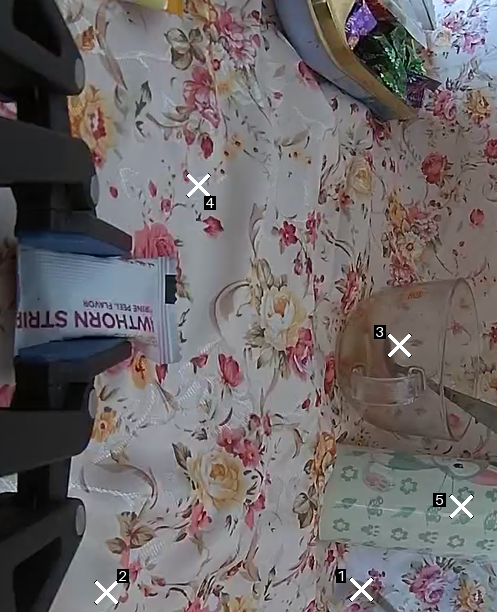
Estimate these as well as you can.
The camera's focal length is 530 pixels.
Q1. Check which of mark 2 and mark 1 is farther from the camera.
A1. mark 1

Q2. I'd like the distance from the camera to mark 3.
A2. about 30.7 cm

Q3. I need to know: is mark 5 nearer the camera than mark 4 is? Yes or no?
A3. no

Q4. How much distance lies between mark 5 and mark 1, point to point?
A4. about 11.1 cm

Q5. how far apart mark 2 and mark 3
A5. about 21.9 cm

